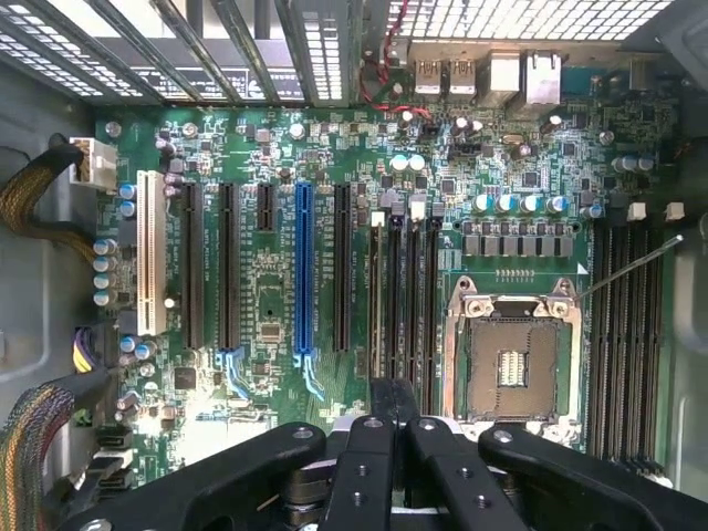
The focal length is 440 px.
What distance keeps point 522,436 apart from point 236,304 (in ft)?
0.555

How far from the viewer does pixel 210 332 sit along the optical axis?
0.239 meters

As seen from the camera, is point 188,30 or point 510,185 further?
point 510,185

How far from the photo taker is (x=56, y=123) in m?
0.214

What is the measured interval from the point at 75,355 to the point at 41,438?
51 millimetres

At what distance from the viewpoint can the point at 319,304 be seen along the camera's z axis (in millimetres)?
239

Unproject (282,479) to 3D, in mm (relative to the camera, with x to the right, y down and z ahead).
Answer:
(-16, 47, 97)

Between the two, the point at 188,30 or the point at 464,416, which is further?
the point at 464,416

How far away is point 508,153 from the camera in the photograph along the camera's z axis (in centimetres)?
23.8

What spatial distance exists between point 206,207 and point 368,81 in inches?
4.32

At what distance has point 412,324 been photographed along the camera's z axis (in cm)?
23.8

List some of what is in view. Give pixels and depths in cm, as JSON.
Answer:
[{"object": "CPU socket", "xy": [510, 358], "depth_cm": 24.1}]

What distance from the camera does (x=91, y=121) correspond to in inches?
9.16

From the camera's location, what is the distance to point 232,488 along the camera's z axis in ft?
0.280

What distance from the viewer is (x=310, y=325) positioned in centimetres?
23.5

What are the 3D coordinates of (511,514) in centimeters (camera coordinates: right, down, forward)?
(2.6, 4.1, 7.2)

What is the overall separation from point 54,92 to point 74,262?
85 mm

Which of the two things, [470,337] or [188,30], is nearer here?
[188,30]
